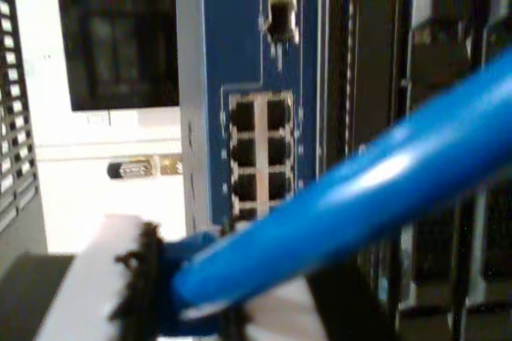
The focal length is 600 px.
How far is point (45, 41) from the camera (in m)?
2.490
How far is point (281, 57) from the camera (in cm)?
23.0
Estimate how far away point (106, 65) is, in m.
2.475
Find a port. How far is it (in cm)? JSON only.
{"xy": [242, 113], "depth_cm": 23.5}
